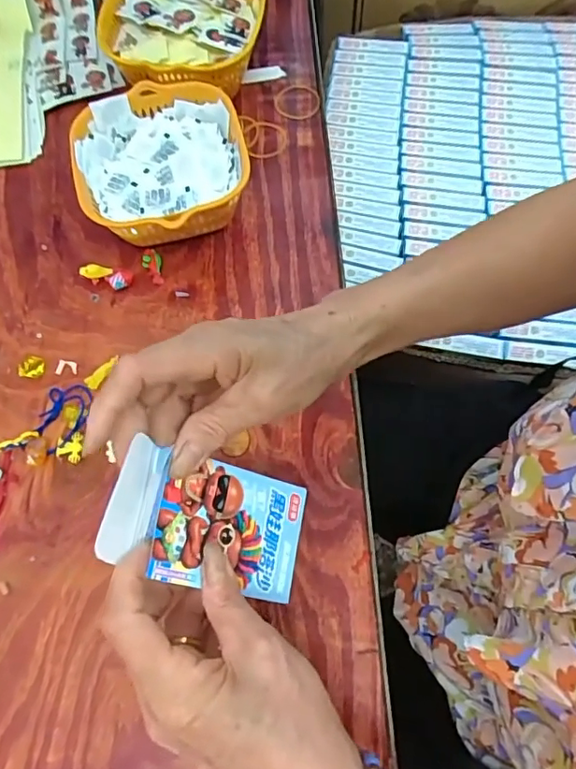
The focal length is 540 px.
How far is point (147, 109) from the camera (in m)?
0.429
